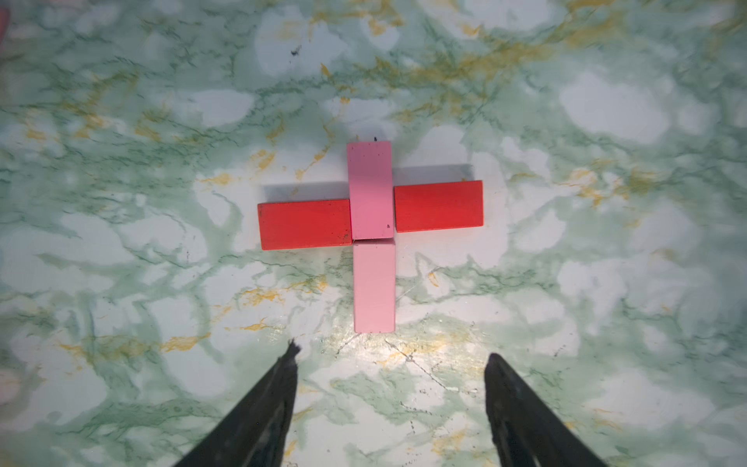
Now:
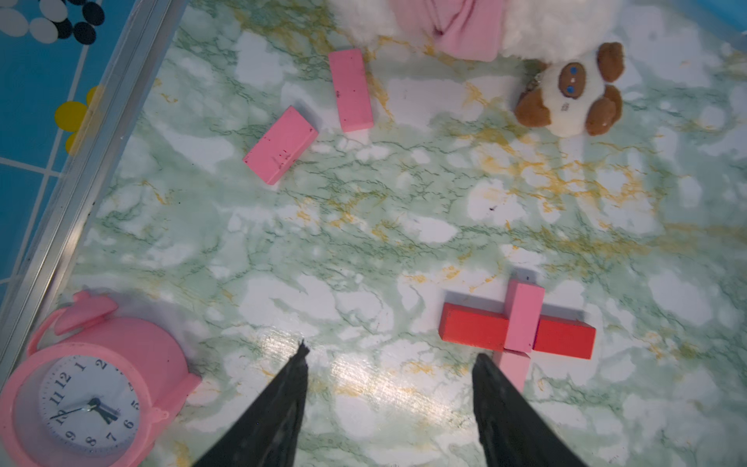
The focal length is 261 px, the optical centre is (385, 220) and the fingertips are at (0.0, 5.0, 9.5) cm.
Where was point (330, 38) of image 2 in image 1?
out of view
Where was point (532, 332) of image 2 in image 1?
[389, 208]
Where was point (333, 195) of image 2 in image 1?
[64, 95]
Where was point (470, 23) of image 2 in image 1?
out of view
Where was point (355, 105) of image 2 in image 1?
out of view
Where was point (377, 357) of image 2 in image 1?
[201, 295]
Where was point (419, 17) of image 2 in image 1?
out of view
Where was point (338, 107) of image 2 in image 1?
out of view
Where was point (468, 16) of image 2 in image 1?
out of view
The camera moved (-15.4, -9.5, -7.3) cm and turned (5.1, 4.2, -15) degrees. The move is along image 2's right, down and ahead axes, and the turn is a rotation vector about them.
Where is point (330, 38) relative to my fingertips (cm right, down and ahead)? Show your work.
Same point in image 1: out of view, so can't triangulate
Estimated depth ≈ 23.5 cm
Right of the camera ≈ -5.1 cm
Down from the camera ≈ -15.3 cm
Offset = (right, down, depth) − fingertips = (-5.1, -15.3, 23.5) − (0.0, 5.0, 9.5) = (-5.1, -20.3, 14.0) cm
Between the fingers? no
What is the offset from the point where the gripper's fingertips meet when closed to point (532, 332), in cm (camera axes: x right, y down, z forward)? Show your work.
Same point in image 1: (389, 208)
Lens distortion: small
With the camera's turn undone = (389, 208) rotated by (-5.1, -4.2, 15) degrees = (370, 230)
Parallax in x = 370 − 532 = -162 px
Pixels from centre = 370 − 385 = -15 px
Depth = (focal length × move right − pixels from centre × move ahead) / parallax = (261 × (-15.4) − (-15) × (-7.3)) / (-162) = (-4019.4 − 109.5) / (-162) = -4128.9 / (-162) = 25.5 cm
Right of the camera ≈ 14.3 cm
Down from the camera ≈ 10.3 cm
Offset = (right, down, depth) − fingertips = (14.3, 10.3, 25.5) − (0.0, 5.0, 9.5) = (14.3, 5.3, 16.0) cm
Between the fingers? no
